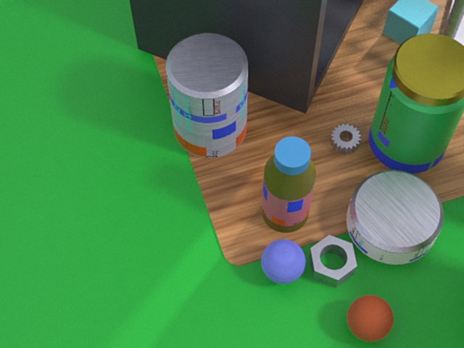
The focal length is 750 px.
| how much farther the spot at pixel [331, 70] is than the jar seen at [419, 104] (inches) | 6.3 |
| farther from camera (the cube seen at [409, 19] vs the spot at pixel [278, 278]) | cube seen at [409, 19] |
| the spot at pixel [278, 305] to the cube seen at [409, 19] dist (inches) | 13.2 |
